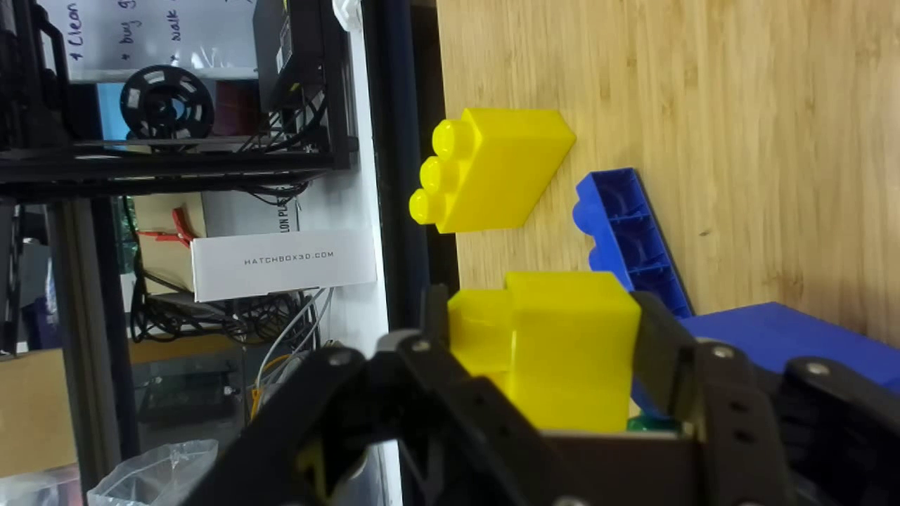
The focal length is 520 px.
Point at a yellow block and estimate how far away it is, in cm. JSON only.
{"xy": [501, 146], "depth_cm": 35.2}
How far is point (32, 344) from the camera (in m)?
1.083
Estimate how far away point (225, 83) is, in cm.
102.3
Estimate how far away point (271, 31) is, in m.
0.811
